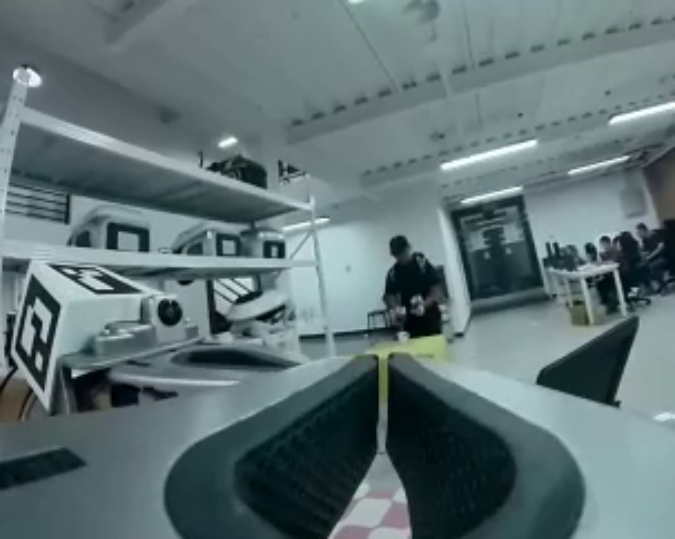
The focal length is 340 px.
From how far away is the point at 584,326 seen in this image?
3826 mm

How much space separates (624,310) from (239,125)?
17.453 feet

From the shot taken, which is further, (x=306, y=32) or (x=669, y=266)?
(x=669, y=266)

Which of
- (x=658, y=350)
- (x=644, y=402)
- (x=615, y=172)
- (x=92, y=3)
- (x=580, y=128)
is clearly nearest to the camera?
(x=92, y=3)

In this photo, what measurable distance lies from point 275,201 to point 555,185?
4262mm

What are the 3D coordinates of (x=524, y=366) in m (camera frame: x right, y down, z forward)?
(1.898, 1.087, 3.221)

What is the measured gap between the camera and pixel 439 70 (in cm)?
223.3

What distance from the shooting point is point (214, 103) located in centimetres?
245.7

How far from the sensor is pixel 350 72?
7.871ft

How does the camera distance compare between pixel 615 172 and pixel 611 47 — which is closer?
pixel 611 47

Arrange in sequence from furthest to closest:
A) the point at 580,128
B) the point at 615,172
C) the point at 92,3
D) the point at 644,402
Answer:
the point at 615,172 > the point at 580,128 > the point at 644,402 > the point at 92,3

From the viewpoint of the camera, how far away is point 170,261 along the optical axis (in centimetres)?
133.2

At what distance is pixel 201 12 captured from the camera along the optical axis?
5.260 ft

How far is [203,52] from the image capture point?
6.450ft

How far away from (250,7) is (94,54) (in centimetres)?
103.0

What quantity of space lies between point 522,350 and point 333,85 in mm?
3584

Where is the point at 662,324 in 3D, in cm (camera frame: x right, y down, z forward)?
(370.1, 86.7, 293.5)

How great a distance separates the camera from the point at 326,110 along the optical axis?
2.96 metres

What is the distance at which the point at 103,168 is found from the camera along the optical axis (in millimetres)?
1276

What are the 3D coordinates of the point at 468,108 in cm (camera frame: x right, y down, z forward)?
(139.6, -169.2, 309.8)

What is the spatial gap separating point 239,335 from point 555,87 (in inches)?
146.80

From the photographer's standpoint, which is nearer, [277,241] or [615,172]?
[277,241]

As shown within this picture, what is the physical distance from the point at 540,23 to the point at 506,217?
10.219 ft
